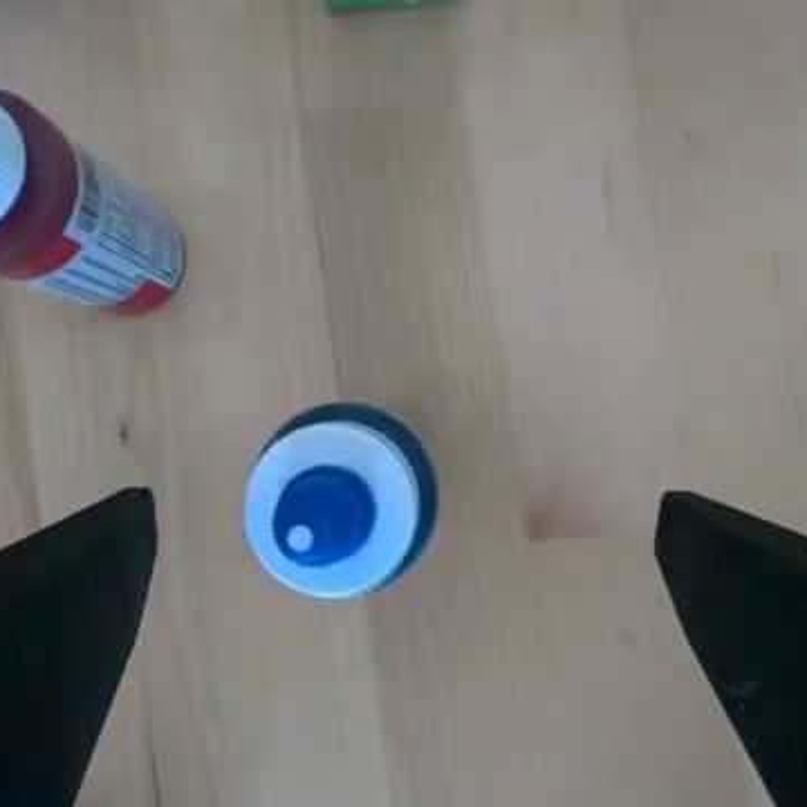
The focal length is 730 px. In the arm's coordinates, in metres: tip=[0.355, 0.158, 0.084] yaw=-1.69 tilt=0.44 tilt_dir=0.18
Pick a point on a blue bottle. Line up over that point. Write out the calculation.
Blue bottle: at (339, 494)
Going straight down, the gripper lands at: (417, 521)
Offset right in the picture ≈ -0.012 m
Offset up in the picture ≈ 0.005 m
Picture right, in the arm's axes = (cos(yaw), sin(yaw)) = (cos(-1.69), sin(-1.69)) = (-0.119, -0.993)
Picture up, in the arm's axes = (-sin(yaw), cos(yaw)) = (0.993, -0.119)
Move = offset right × picture right + offset up × picture up = -0.012 × (-0.119, -0.993) + 0.005 × (0.993, -0.119) = (0.006, 0.011) m
Target = tip + move = (0.355, 0.158) + (0.006, 0.011) = (0.361, 0.169) m
Length of the move = √(0.006² + 0.011²) = 0.013 m
Already lined up (within 0.02 m)? 0.013 < 0.02, so yes
